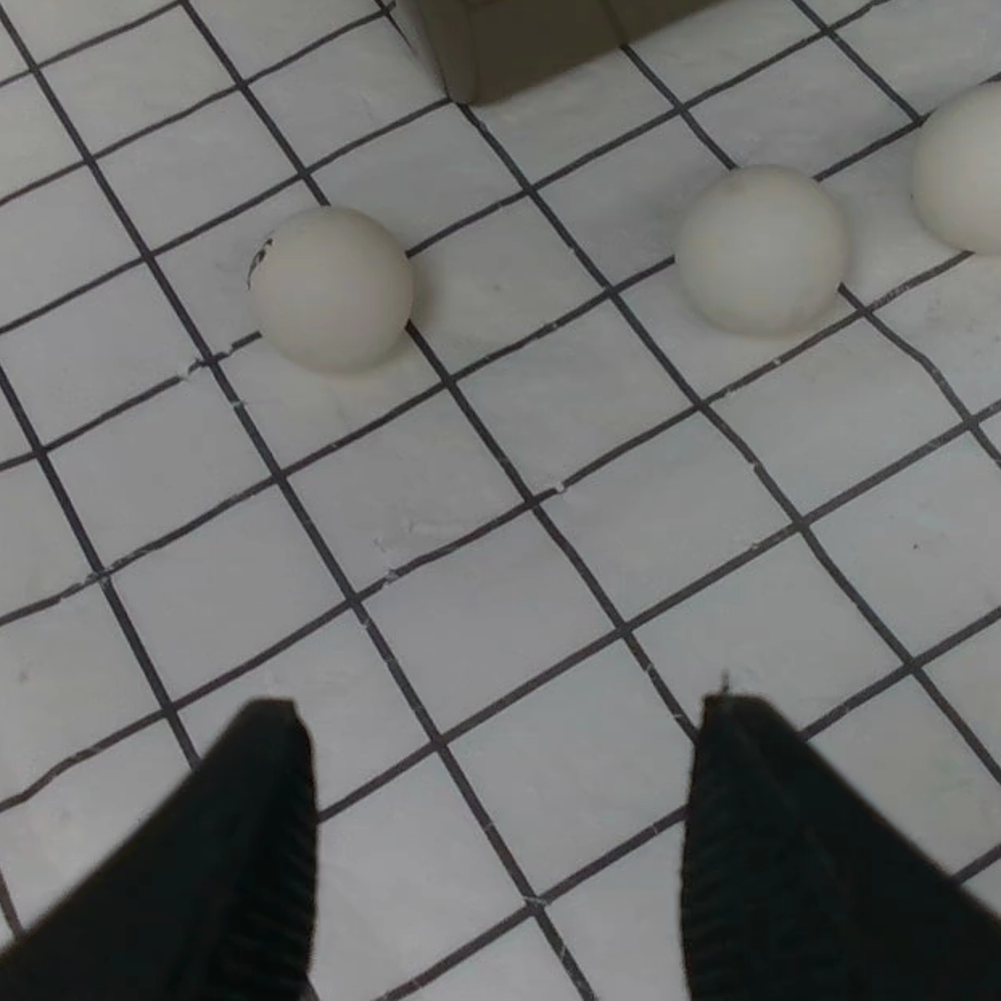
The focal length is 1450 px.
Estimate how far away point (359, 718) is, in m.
0.320
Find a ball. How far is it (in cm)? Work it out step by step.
Location: (327, 279)
Opposite edges: (269, 237), (396, 343)
Apparent size = √((396 − 269)² + (343 − 237)²) = 165 px
Actual size ≈ 3.9 cm
Depth = focal length × actual size ÷ apparent size = 1450 × 3.9 ÷ 165 = 34.3 cm
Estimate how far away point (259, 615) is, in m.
0.334
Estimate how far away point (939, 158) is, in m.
0.348
